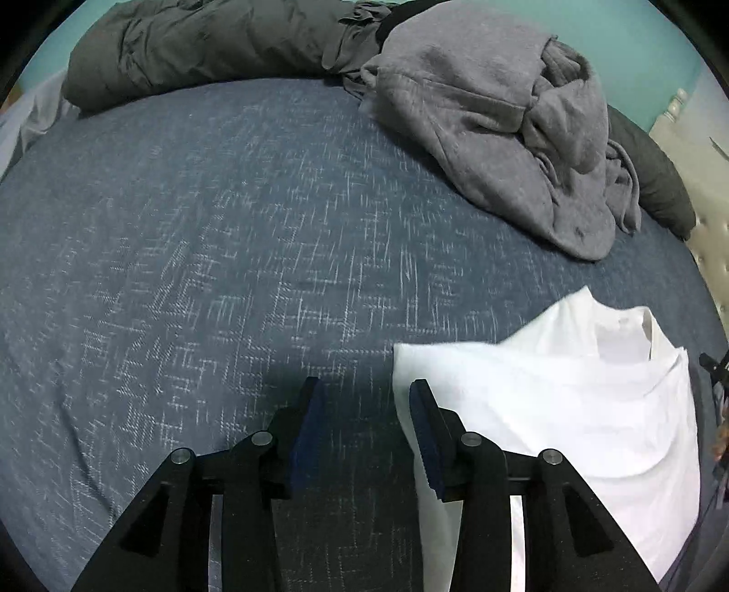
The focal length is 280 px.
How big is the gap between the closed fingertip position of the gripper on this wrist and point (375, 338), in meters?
0.02

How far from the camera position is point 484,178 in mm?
201

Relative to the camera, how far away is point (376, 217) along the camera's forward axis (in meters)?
0.18

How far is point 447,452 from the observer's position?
7.3 centimetres

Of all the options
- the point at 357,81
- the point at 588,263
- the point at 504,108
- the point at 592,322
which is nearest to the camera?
the point at 592,322

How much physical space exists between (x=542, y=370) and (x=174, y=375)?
204mm

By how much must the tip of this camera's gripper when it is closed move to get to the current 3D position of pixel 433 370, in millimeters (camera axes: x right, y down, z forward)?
(33, -6, 0)

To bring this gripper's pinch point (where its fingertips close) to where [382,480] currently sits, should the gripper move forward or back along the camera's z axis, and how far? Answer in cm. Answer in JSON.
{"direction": "back", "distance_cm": 2.3}

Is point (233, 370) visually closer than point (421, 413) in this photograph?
No

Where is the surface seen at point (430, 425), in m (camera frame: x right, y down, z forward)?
(0.022, 0.038, 0.085)

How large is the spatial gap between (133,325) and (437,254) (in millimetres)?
192

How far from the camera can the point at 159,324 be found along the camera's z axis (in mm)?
120

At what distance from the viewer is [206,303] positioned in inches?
5.18

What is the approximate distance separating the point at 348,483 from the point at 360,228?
0.476 ft

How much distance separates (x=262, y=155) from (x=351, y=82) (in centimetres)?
22.3

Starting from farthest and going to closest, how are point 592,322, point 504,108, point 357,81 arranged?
point 357,81
point 504,108
point 592,322

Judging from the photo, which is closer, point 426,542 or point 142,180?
point 426,542

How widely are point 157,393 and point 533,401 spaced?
7.80 inches

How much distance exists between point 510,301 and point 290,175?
0.611 feet

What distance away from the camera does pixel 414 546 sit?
9.3 centimetres

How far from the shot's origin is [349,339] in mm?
137

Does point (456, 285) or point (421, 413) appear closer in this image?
point (421, 413)

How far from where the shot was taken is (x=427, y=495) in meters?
0.11

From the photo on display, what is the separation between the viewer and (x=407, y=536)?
96mm

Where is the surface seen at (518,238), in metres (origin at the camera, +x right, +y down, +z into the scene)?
(0.136, -0.063, 0.217)

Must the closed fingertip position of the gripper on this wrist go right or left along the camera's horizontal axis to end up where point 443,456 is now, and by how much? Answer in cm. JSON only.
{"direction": "right", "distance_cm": 2.3}

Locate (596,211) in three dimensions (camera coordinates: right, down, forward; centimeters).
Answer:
(34.1, -14.6, 28.9)
